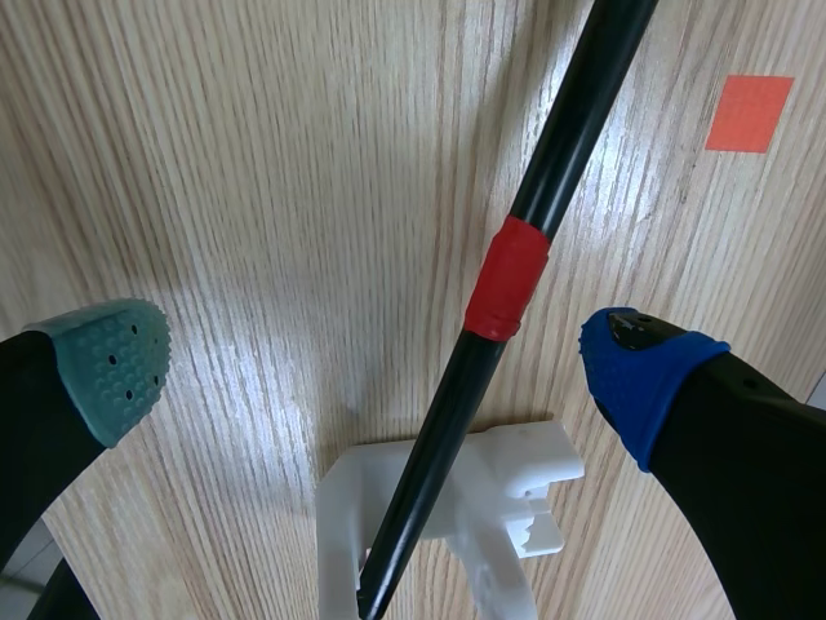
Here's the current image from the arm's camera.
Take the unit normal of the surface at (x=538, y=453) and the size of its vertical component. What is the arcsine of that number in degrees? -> 1 deg
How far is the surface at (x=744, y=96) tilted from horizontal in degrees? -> 1 deg
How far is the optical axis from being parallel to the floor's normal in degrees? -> 33 deg
